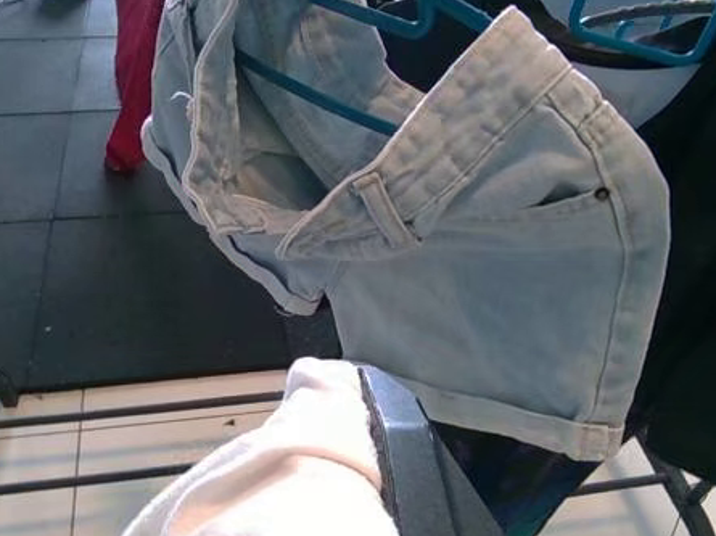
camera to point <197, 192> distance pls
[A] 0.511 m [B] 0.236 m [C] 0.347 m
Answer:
[C] 0.347 m
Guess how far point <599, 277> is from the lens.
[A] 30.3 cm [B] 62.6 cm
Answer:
[A] 30.3 cm
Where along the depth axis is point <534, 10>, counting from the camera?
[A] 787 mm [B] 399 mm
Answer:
[B] 399 mm
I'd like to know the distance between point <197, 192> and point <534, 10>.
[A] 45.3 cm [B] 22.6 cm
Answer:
[B] 22.6 cm
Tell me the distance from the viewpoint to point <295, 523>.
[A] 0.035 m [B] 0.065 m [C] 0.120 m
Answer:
[B] 0.065 m
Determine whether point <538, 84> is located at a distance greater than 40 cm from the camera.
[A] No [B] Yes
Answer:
[A] No
